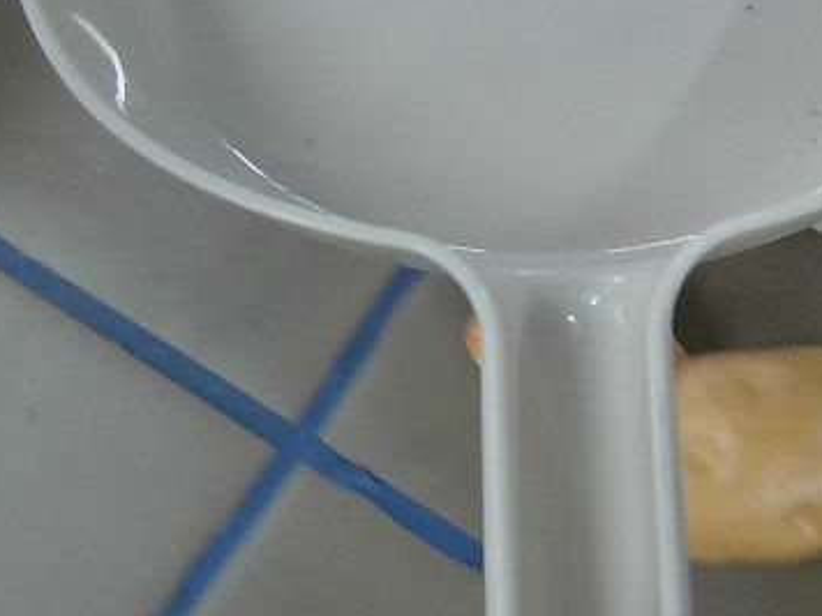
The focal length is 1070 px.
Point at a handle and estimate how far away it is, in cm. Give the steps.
Location: (587, 566)
Edges: (489, 571), (685, 562)
Span in pixels = sqrt((685 - 489)^2 + (571 - 562)^2) = 196 px
Physical span ≈ 2.7 cm
Depth = focal length * physical span / span in pixels = 1070 * 2.7 / 196 = 14.7 cm
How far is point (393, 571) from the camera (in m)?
0.362
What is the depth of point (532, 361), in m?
0.167
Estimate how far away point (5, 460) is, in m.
0.365
